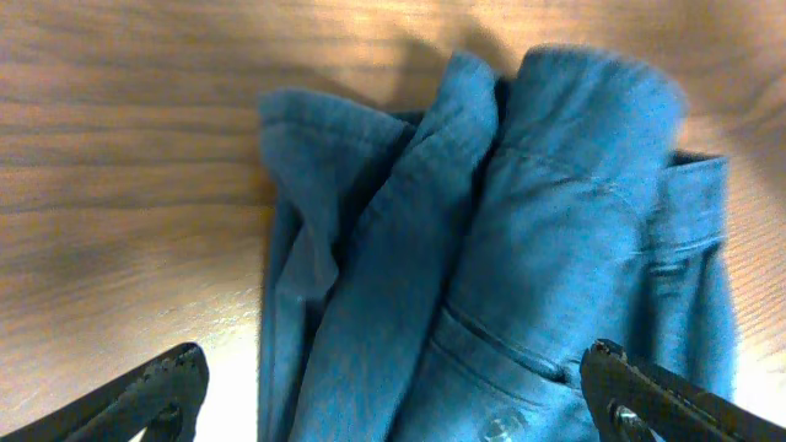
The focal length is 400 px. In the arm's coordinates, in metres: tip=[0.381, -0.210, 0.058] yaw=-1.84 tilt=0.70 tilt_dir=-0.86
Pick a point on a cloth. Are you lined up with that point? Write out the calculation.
Cloth: pixel (498, 231)
Going straight down, the gripper lands at: (337, 333)
Error right in the picture ≈ 0.049 m
Error up in the picture ≈ 0.035 m
Picture right, in the arm's axes = (cos(yaw), sin(yaw)) = (cos(-1.84), sin(-1.84)) = (-0.266, -0.964)
Picture up, in the arm's axes = (-sin(yaw), cos(yaw)) = (0.964, -0.266)
Move = error right × picture right + error up × picture up = 0.049 × (-0.266, -0.964) + 0.035 × (0.964, -0.266) = (0.021, -0.057) m
New position = tip + move = (0.381, -0.210) + (0.021, -0.057) = (0.402, -0.267) m
Length of the move = √(0.021² + (-0.057)²) = 0.061 m
Lined up (within 0.02 m)? 0.061 ≥ 0.02, so no
